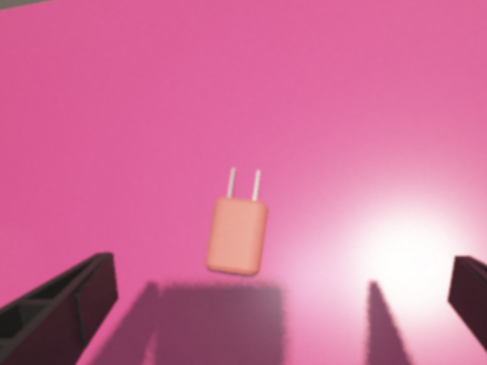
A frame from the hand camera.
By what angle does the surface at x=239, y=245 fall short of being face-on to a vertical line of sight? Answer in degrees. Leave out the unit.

0

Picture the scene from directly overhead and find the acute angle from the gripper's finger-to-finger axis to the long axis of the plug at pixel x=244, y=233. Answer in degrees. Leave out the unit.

83

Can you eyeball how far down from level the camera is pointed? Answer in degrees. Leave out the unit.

72

